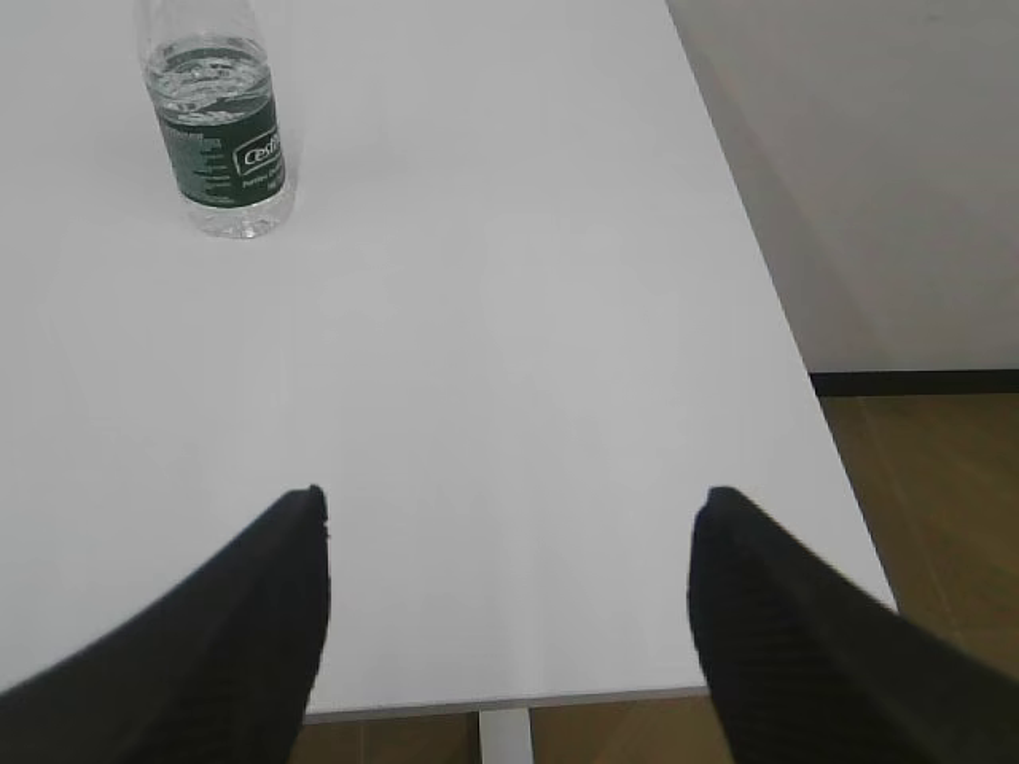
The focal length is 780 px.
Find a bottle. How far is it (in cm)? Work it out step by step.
Pixel: (215, 124)
Opposite edges: (159, 128), (276, 97)
Apparent span = √((276 − 159)² + (128 − 97)²) = 121 px
Actual span ≈ 6.0 cm
Distance = focal length × actual span ÷ apparent span = 780 × 6.0 ÷ 121 = 38.7 cm
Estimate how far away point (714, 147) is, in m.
0.547
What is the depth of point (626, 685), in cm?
32.3
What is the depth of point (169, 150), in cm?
41.1
